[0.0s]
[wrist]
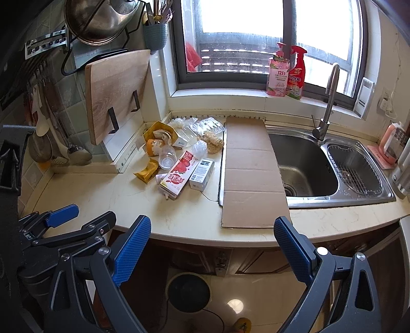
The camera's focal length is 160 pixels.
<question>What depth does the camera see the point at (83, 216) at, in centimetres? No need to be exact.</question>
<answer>approximately 38cm</answer>
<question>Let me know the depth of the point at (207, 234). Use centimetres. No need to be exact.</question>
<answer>approximately 35cm</answer>
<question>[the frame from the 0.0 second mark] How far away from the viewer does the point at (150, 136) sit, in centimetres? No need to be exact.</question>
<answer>approximately 56cm</answer>
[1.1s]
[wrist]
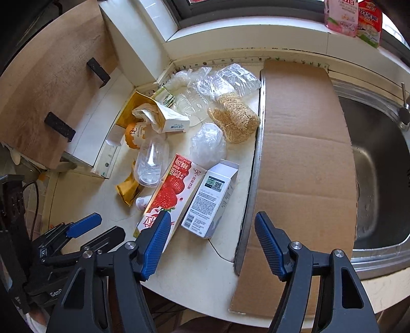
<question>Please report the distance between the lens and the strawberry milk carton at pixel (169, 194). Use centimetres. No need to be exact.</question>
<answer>approximately 25cm</answer>
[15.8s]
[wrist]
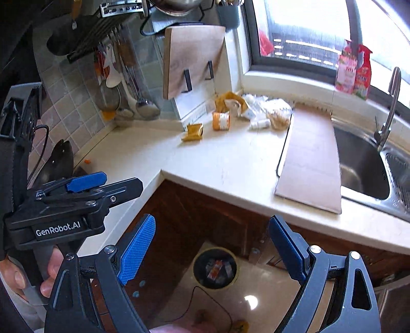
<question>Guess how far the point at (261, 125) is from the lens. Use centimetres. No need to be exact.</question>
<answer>approximately 55cm</answer>
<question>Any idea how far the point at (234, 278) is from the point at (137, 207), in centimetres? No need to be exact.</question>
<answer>approximately 80cm</answer>
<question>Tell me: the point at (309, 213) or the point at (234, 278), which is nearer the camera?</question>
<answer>the point at (309, 213)</answer>
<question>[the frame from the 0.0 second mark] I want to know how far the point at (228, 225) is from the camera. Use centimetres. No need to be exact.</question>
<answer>approximately 36cm</answer>
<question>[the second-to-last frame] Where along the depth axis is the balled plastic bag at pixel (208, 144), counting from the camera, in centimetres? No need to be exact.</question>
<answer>approximately 25cm</answer>
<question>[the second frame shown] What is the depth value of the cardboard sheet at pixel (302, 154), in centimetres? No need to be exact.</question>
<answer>approximately 22cm</answer>
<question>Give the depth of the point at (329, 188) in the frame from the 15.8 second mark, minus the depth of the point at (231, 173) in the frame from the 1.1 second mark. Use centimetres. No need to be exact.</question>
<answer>10cm</answer>
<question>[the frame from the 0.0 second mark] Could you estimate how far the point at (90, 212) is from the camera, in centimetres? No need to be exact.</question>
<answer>approximately 39cm</answer>
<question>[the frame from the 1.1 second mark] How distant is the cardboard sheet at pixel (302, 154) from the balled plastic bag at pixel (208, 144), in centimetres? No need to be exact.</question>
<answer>approximately 16cm</answer>
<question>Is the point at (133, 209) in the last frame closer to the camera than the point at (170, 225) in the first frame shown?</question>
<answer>no</answer>
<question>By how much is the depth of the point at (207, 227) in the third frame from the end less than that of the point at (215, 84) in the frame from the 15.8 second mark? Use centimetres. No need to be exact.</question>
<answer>37cm</answer>
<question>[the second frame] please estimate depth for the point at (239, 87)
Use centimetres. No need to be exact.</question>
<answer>approximately 32cm</answer>
